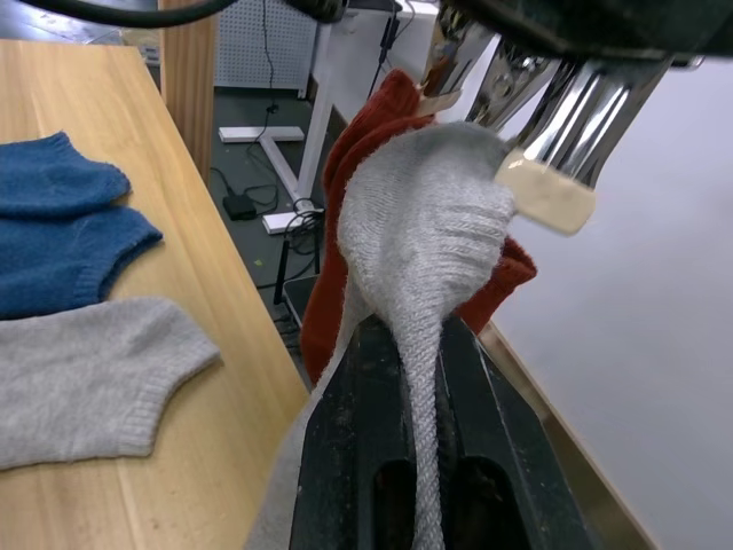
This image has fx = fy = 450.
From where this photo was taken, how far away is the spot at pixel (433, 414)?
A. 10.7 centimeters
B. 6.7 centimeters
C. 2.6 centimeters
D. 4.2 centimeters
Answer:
B.
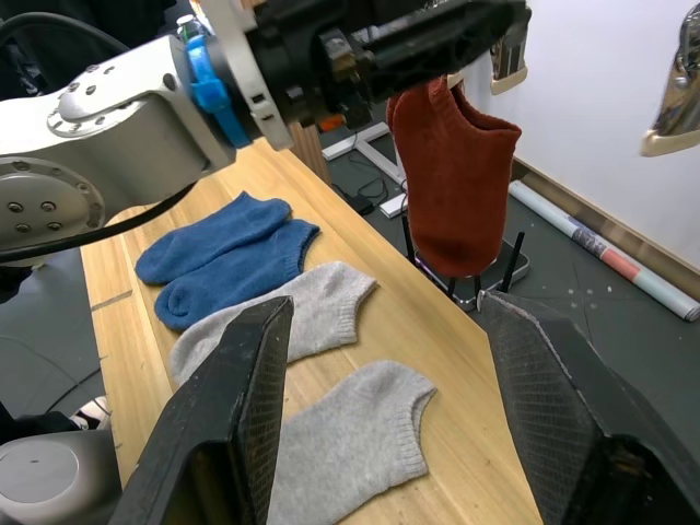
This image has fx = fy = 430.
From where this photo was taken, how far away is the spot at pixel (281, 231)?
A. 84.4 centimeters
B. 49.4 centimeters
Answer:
B.
